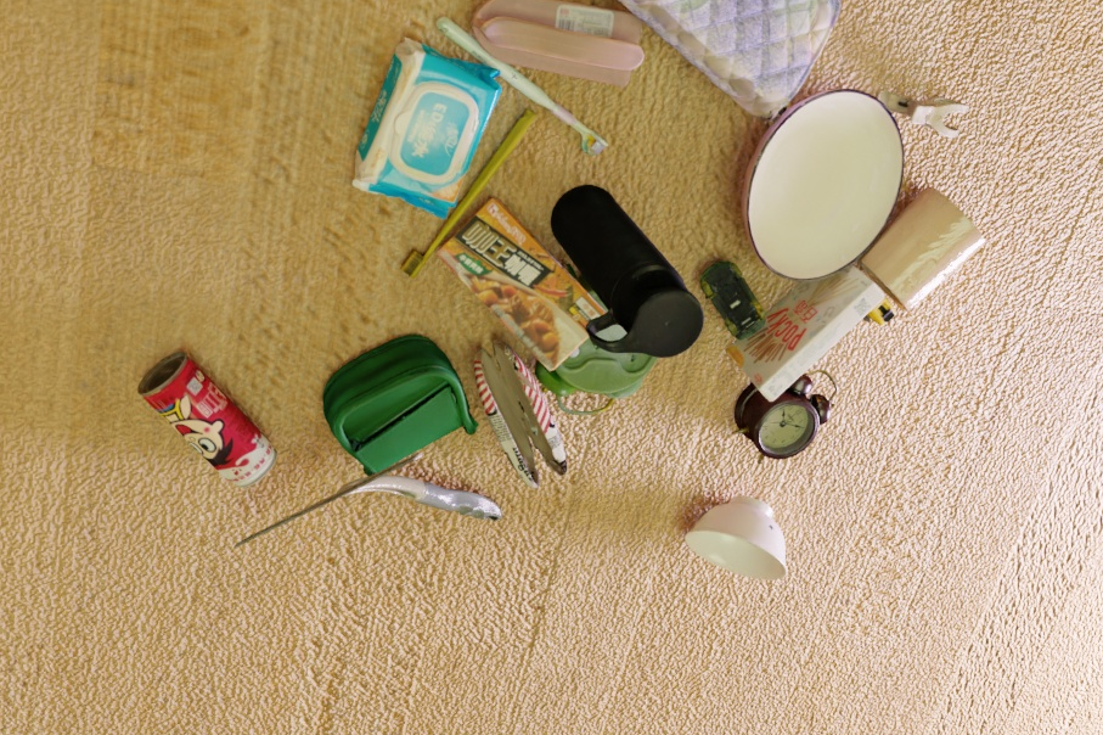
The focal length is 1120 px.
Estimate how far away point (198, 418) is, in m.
0.996
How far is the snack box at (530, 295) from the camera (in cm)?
103.1
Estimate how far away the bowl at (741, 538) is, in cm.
125.1
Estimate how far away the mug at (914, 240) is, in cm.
116.4
